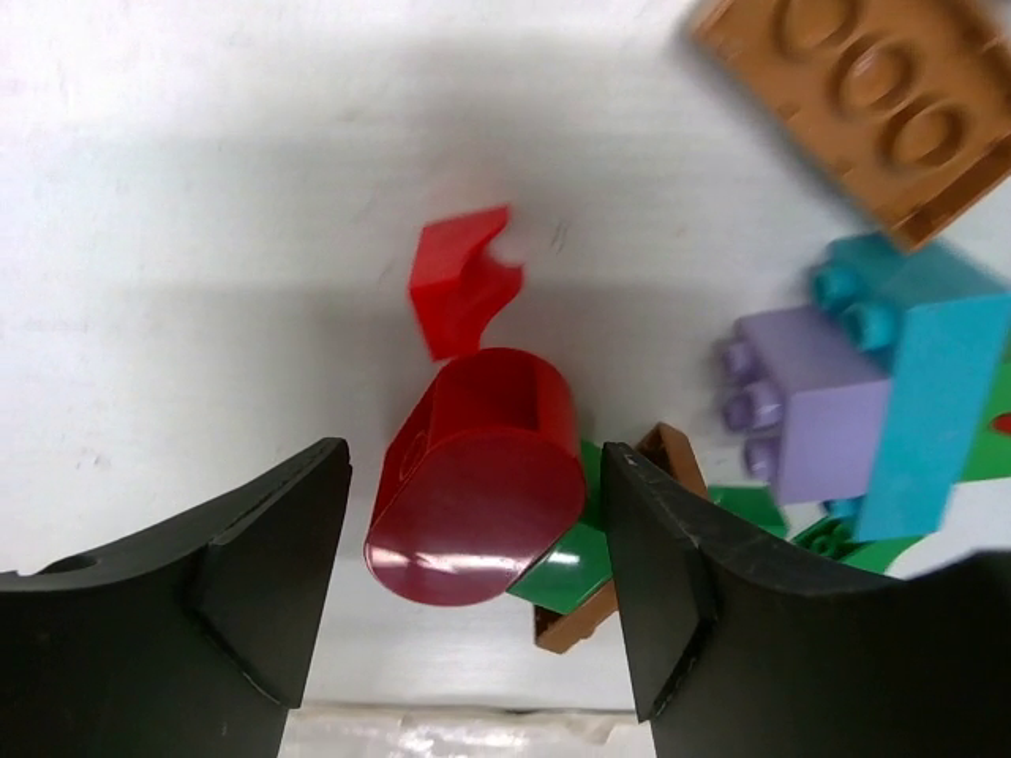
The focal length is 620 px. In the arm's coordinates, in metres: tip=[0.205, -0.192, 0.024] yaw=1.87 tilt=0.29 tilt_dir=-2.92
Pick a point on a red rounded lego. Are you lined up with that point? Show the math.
Red rounded lego: at (474, 490)
Spot straight below the gripper: (471, 454)
Error right in the image ~ 0.001 m
Error up in the image ~ 0.008 m (measured in the arm's xy plane; from this camera angle, the point appears below the landing spot)
Image right, in the arm's axes = (cos(yaw), sin(yaw)) = (cos(1.87), sin(1.87)) = (-0.295, 0.956)
Image up, in the arm's axes = (-sin(yaw), cos(yaw)) = (-0.956, -0.295)
Move = error right * image right + error up * image up = 0.001 * (-0.295, 0.956) + 0.008 * (-0.956, -0.295) = (-0.008, -0.001) m
New position = tip + move = (0.205, -0.192) + (-0.008, -0.001) = (0.197, -0.193) m
Length of the move = sqrt((-0.008)**2 + (-0.001)**2) = 0.008 m
Lined up (within 0.02 m)? 0.008 < 0.02, so yes
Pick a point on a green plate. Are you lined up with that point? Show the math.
Green plate: at (577, 551)
Spot straight below the gripper: (471, 454)
Error right in the image ~ 0.024 m
Error up in the image ~ -0.016 m
Image right, in the arm's axes = (cos(yaw), sin(yaw)) = (cos(1.87), sin(1.87)) = (-0.295, 0.956)
Image up, in the arm's axes = (-sin(yaw), cos(yaw)) = (-0.956, -0.295)
Move = error right * image right + error up * image up = 0.024 * (-0.295, 0.956) + (-0.016) * (-0.956, -0.295) = (0.008, 0.028) m
New position = tip + move = (0.205, -0.192) + (0.008, 0.028) = (0.213, -0.164) m
Length of the move = sqrt(0.008**2 + 0.028**2) = 0.029 m
Lined up (within 0.02 m)? 0.029 >= 0.02, so no
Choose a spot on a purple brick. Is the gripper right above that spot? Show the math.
Purple brick: at (796, 397)
Spot straight below the gripper: (471, 454)
Error right in the image ~ 0.065 m
Error up in the image ~ 0.027 m
Image right, in the arm's axes = (cos(yaw), sin(yaw)) = (cos(1.87), sin(1.87)) = (-0.295, 0.956)
Image up, in the arm's axes = (-sin(yaw), cos(yaw)) = (-0.956, -0.295)
Move = error right * image right + error up * image up = 0.065 * (-0.295, 0.956) + 0.027 * (-0.956, -0.295) = (-0.045, 0.054) m
New position = tip + move = (0.205, -0.192) + (-0.045, 0.054) = (0.160, -0.138) m
Length of the move = sqrt((-0.045)**2 + 0.054**2) = 0.070 m
Lined up (within 0.02 m)? 0.070 >= 0.02, so no
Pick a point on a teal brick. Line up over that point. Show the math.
Teal brick: at (931, 379)
Spot straight below the gripper: (471, 454)
Error right in the image ~ 0.089 m
Error up in the image ~ 0.032 m
Image right, in the arm's axes = (cos(yaw), sin(yaw)) = (cos(1.87), sin(1.87)) = (-0.295, 0.956)
Image up, in the arm's axes = (-sin(yaw), cos(yaw)) = (-0.956, -0.295)
Move = error right * image right + error up * image up = 0.089 * (-0.295, 0.956) + 0.032 * (-0.956, -0.295) = (-0.057, 0.076) m
New position = tip + move = (0.205, -0.192) + (-0.057, 0.076) = (0.148, -0.116) m
Length of the move = sqrt((-0.057)**2 + 0.076**2) = 0.095 m
Lined up to begin with (within 0.02 m)? 0.095 >= 0.02, so no
